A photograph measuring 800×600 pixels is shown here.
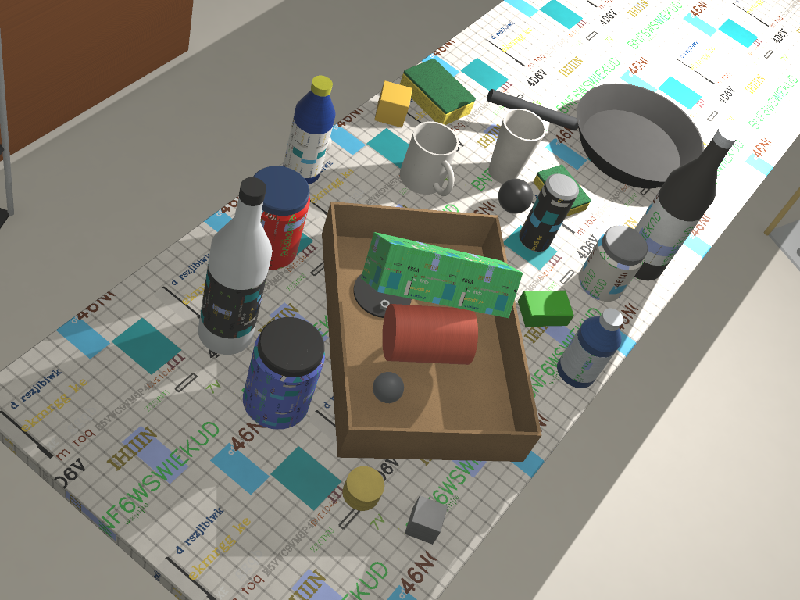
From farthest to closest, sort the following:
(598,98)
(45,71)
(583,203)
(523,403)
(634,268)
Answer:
(45,71), (598,98), (583,203), (634,268), (523,403)

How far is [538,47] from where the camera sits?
200.7 cm

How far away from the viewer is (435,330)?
55.85 inches

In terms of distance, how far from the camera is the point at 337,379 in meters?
1.418

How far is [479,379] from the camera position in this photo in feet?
4.964

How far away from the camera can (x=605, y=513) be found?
225.7cm

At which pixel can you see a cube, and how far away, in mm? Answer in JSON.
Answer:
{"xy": [426, 519], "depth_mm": 1322}

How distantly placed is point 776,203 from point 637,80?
1.161 meters

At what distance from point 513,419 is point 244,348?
1.276 feet

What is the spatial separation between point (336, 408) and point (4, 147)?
115.0cm

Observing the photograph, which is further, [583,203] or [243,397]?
[583,203]

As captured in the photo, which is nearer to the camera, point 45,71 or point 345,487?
point 345,487

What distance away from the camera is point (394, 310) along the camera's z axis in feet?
4.665

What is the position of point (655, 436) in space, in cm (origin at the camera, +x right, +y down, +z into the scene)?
(58.4, 31.1, 241.0)

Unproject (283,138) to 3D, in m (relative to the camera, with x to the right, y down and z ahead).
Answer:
(-0.297, -0.410, 2.685)

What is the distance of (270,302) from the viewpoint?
1509 millimetres

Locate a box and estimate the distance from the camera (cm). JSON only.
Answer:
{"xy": [441, 276], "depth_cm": 141.6}

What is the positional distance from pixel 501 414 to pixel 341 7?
1.884 metres

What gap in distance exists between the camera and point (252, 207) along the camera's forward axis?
123.5 cm
